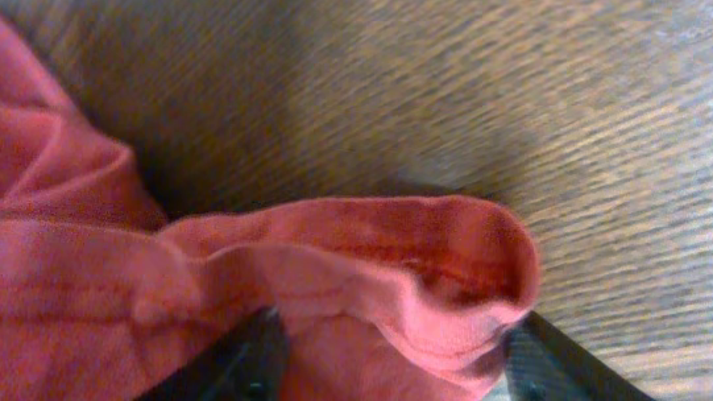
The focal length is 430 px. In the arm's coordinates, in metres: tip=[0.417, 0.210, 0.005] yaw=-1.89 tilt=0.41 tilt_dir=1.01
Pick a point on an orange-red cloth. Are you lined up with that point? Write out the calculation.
Orange-red cloth: at (396, 277)
Spot straight below the gripper: (393, 330)
Offset right in the picture ~ 0.001 m
Offset up in the picture ~ 0.015 m
Picture right, in the arm's axes = (cos(yaw), sin(yaw)) = (cos(-1.89), sin(-1.89)) = (-0.314, -0.949)
Picture up, in the arm's axes = (-sin(yaw), cos(yaw)) = (0.949, -0.314)
Move = offset right * picture right + offset up * picture up = 0.001 * (-0.314, -0.949) + 0.015 * (0.949, -0.314) = (0.014, -0.006) m
Target = tip + move = (0.417, 0.210) + (0.014, -0.006) = (0.431, 0.204) m
Distance to move = sqrt(0.014**2 + (-0.006)**2) = 0.015 m
Lined up (within 0.02 m)? 0.015 < 0.02, so yes
